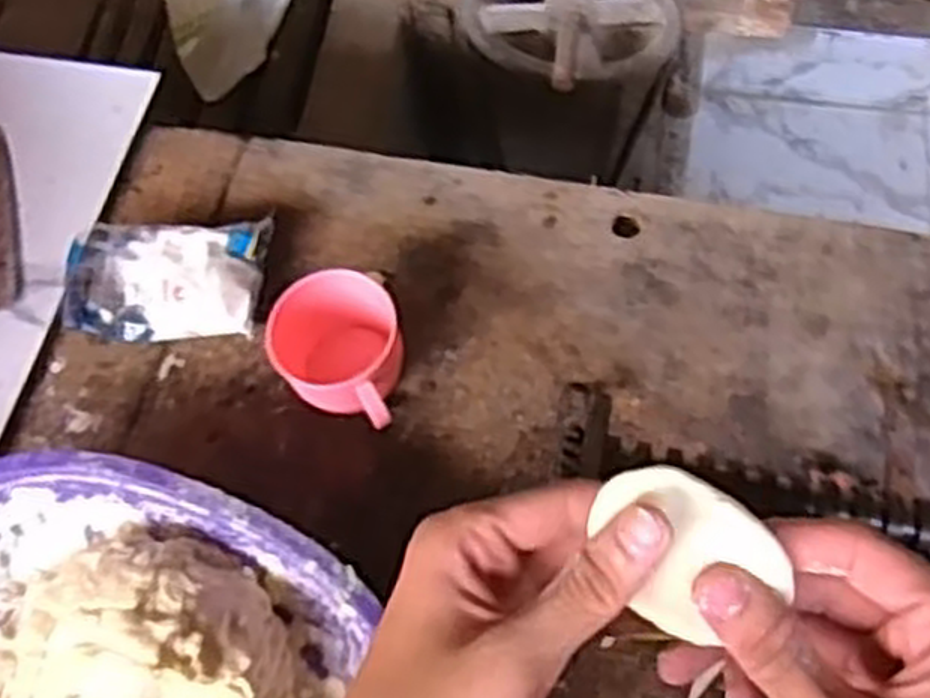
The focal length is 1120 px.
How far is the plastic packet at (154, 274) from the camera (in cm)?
72.5
